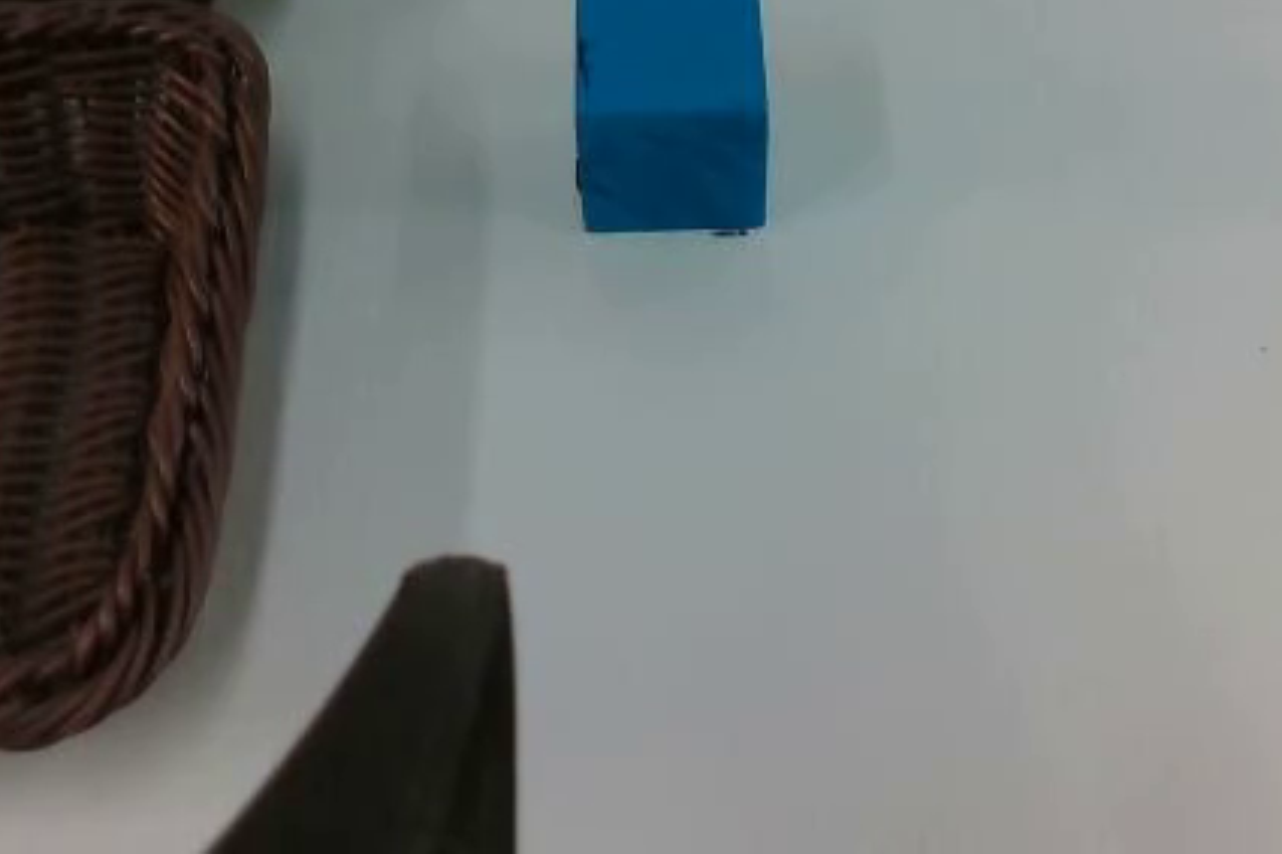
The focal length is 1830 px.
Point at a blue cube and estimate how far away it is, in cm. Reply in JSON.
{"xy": [674, 98], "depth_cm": 45.3}
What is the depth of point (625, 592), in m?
0.42
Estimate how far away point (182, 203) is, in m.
0.46
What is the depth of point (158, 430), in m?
0.38
